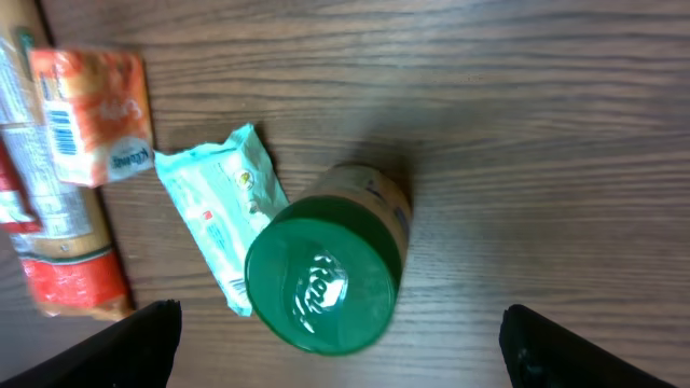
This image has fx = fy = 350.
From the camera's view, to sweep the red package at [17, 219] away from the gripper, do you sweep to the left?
yes
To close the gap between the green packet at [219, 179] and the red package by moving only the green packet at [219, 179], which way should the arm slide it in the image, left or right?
left
